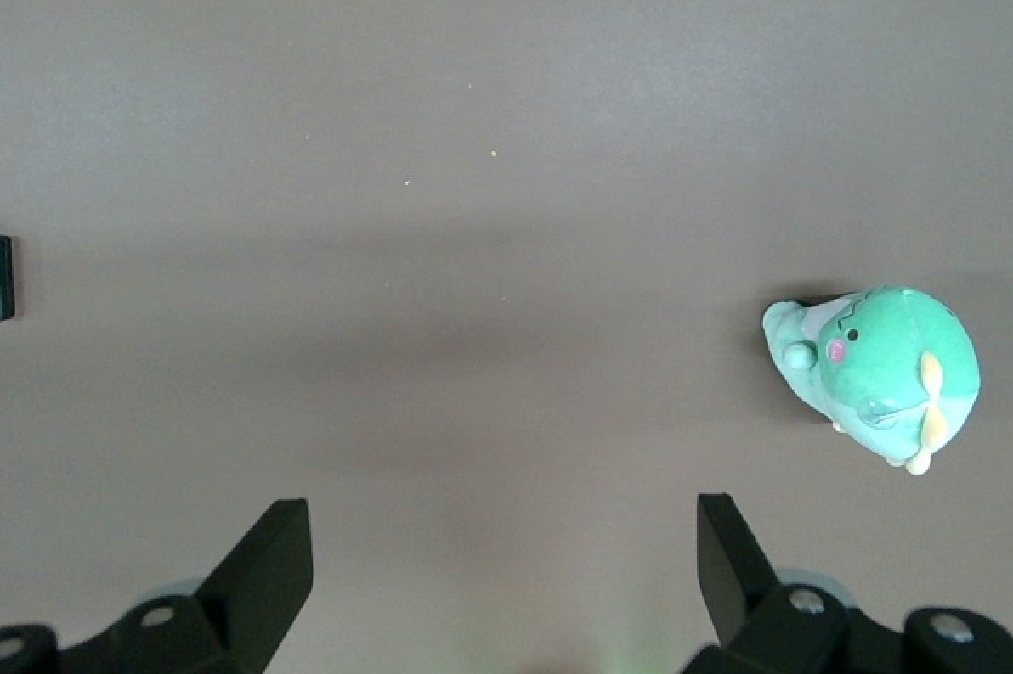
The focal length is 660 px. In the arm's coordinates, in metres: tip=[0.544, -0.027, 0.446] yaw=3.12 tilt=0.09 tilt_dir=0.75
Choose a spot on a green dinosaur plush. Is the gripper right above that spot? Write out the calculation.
Green dinosaur plush: pixel (884, 372)
Where the gripper would land: (562, 248)
Error right in the image ≈ 0.224 m
Error up in the image ≈ -0.061 m
Image right, in the arm's axes = (cos(yaw), sin(yaw)) = (cos(3.12), sin(3.12)) = (-1.000, 0.022)
Image up, in the arm's axes = (-sin(yaw), cos(yaw)) = (-0.022, -1.000)
Move = error right × image right + error up × image up = 0.224 × (-1.000, 0.022) + (-0.061) × (-0.022, -1.000) = (-0.223, 0.066) m
New position = tip + move = (0.544, -0.027) + (-0.223, 0.066) = (0.321, 0.039) m
Distance to move = √((-0.223)² + 0.066²) = 0.233 m
Lined up (within 0.02 m)? 0.233 ≥ 0.02, so no
